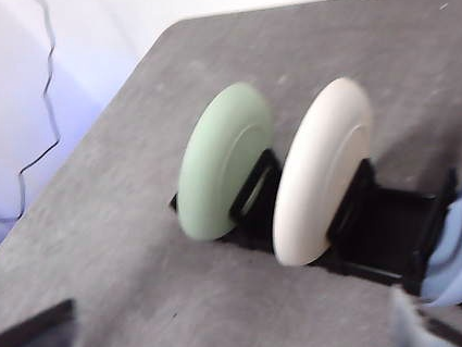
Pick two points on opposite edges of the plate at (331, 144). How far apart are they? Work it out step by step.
Actual span: about 18.7 cm
Edges: (280, 262), (358, 85)
Span in pixels = sqrt((358 - 280)^2 + (262 - 85)^2) = 193 px
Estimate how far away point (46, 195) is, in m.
0.965
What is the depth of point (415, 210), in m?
0.551
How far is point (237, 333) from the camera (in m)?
0.575
